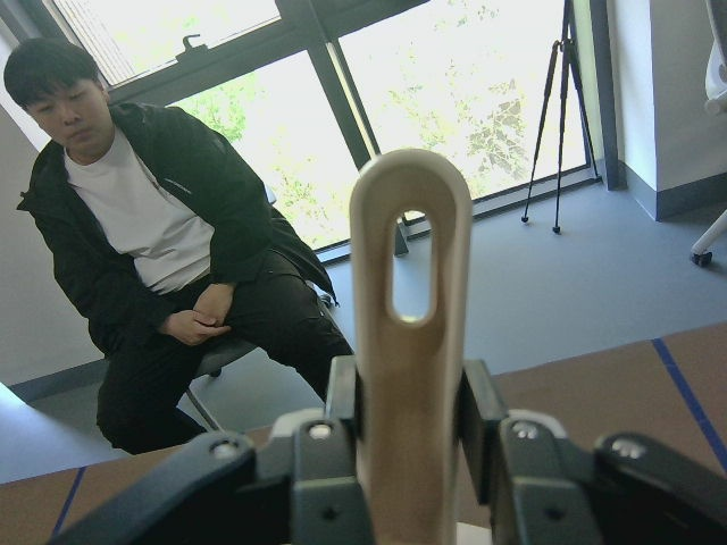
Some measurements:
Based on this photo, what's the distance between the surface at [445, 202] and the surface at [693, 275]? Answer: 174.3 cm
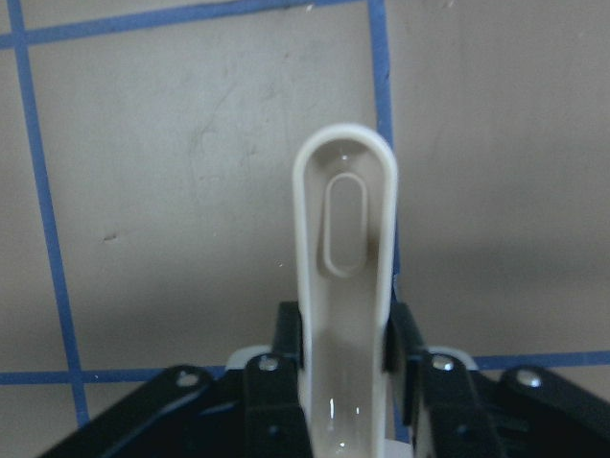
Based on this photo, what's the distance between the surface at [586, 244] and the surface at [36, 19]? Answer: 41.3 cm
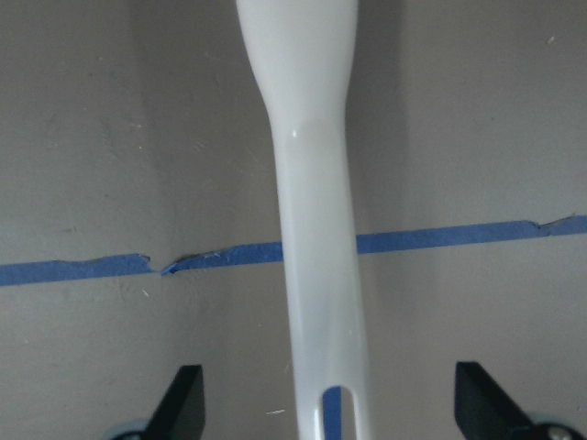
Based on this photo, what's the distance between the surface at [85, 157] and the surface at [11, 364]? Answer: 10.9 cm
